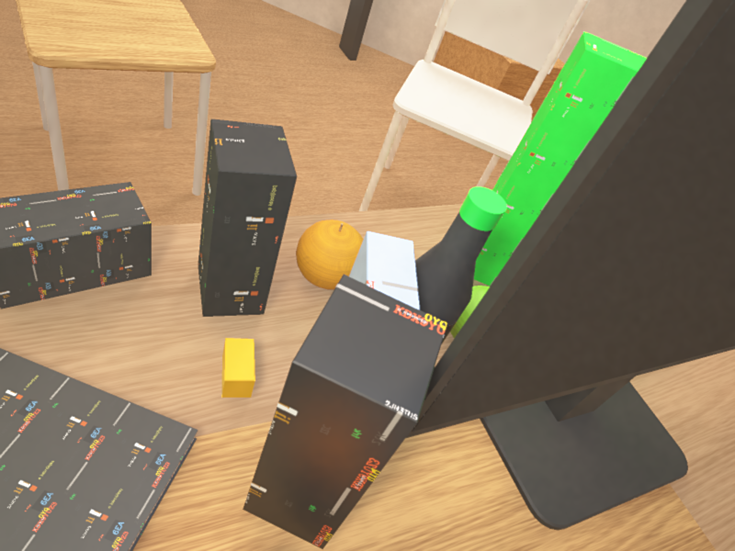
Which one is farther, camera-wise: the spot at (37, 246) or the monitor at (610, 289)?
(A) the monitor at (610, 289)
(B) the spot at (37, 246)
(B) the spot at (37, 246)
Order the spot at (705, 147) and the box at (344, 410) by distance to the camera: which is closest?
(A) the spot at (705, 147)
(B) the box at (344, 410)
(A) the spot at (705, 147)
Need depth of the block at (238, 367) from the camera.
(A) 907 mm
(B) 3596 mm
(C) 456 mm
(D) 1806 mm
(C) 456 mm
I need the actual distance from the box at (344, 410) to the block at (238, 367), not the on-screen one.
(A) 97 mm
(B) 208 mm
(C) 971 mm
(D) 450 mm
(B) 208 mm
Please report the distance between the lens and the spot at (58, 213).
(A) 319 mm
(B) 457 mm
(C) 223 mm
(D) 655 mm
(B) 457 mm
